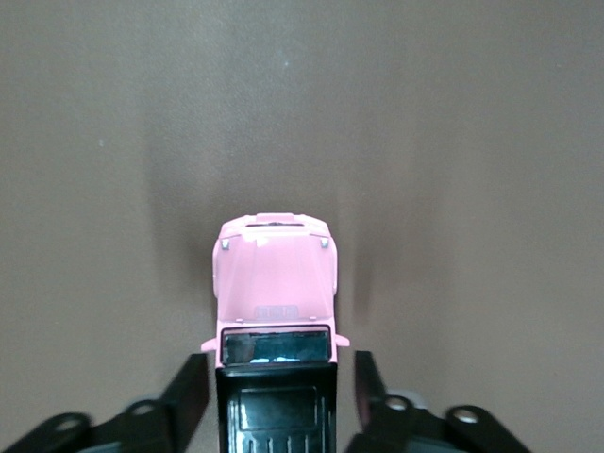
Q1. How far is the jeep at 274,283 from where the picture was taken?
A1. 13.8 centimeters

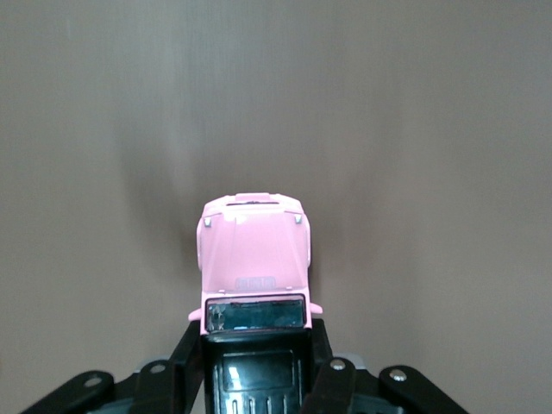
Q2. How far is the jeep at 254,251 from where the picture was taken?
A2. 13.9 centimeters

